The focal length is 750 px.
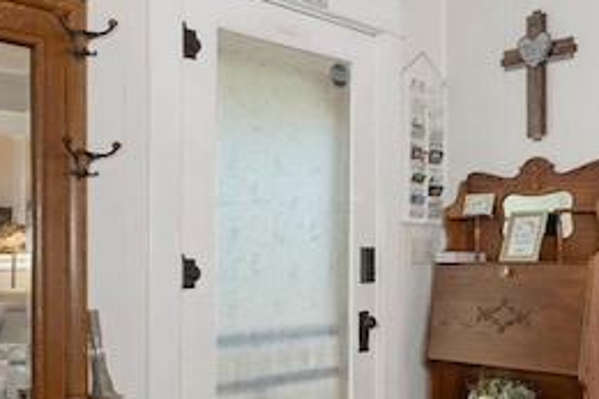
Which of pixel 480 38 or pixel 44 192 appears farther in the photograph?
pixel 480 38

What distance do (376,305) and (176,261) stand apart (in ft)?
3.24

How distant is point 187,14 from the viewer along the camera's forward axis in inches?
112

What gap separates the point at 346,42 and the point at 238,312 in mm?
1248

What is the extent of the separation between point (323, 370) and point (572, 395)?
3.47 feet

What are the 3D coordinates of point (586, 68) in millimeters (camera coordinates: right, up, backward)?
(1213, 556, -3081)

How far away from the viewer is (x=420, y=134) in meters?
3.51

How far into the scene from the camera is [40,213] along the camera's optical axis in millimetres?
2441

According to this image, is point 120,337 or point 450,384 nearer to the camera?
point 120,337

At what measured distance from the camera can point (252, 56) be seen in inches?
120

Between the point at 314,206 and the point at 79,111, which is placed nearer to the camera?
the point at 79,111

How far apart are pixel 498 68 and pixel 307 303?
139 centimetres

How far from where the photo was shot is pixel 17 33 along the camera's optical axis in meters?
2.44

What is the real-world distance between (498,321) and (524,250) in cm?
31

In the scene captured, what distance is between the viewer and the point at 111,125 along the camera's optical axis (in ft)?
8.64

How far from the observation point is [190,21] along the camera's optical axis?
9.36 feet

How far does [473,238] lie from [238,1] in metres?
1.43

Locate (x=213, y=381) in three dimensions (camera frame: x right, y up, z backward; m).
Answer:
(-0.31, -0.67, -2.82)

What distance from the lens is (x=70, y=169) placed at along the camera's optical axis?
2.50 m

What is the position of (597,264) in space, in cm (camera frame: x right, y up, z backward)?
(113, -24, -270)

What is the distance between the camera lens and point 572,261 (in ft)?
9.70
